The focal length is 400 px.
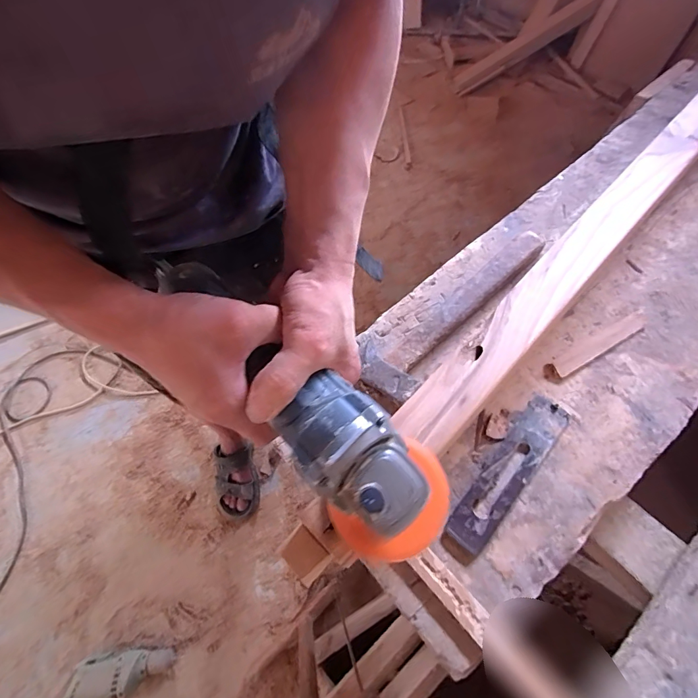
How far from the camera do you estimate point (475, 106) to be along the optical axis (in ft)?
6.003

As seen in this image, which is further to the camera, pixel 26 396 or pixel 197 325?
pixel 26 396

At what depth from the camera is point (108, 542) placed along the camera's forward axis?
1050 mm

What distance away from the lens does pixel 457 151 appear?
1.738 m

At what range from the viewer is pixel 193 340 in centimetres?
25.2

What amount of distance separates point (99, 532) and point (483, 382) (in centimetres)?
113.8

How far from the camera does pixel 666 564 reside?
381 millimetres

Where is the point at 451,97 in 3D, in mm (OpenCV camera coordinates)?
(485, -1189, 1904)

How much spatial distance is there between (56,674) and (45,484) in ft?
1.510

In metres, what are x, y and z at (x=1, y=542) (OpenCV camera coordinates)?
(-0.922, 0.515, 1.067)

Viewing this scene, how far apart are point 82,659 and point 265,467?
557 millimetres

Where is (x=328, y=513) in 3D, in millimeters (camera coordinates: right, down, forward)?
(-17, 131, 321)

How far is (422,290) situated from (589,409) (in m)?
0.228

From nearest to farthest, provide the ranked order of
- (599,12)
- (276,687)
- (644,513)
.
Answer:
1. (644,513)
2. (276,687)
3. (599,12)

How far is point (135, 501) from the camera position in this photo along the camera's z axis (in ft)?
3.594

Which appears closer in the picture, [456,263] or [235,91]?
[235,91]

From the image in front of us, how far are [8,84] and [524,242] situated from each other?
1.626 ft

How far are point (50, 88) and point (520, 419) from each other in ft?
1.424

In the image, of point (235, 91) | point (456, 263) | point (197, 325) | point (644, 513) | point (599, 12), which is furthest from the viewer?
point (599, 12)

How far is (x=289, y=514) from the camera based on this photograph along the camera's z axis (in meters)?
1.029

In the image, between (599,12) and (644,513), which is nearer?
(644,513)

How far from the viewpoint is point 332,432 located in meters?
0.248

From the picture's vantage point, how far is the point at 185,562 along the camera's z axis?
100.4cm
